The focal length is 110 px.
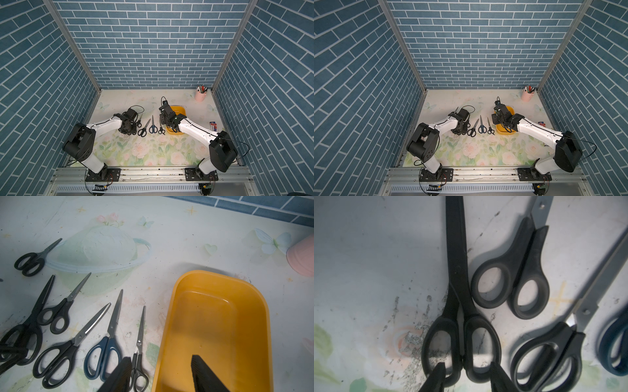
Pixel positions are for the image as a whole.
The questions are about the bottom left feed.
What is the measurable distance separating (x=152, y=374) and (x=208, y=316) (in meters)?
0.162

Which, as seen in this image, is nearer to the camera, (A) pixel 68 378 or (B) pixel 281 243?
(A) pixel 68 378

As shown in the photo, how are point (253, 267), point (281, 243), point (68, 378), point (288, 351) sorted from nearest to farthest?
point (68, 378) → point (288, 351) → point (253, 267) → point (281, 243)

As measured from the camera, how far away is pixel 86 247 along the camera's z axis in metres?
0.294

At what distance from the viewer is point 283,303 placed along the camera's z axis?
264 mm

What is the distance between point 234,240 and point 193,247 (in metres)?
0.124

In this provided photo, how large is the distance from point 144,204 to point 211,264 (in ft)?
0.895

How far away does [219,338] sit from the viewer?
23.3 cm

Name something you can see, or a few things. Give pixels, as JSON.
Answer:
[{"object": "storage box", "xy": [172, 314]}]

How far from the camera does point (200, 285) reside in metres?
0.239

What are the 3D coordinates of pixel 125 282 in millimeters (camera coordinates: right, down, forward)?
(-78, -32, 267)

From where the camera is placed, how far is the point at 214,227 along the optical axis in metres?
0.329

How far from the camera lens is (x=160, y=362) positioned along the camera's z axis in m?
0.171

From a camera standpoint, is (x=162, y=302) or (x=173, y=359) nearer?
(x=173, y=359)

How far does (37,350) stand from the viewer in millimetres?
216

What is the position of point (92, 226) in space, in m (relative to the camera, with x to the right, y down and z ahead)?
(-0.187, -0.189, 0.316)

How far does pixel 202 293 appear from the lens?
0.850 ft

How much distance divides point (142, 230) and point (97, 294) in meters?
0.205
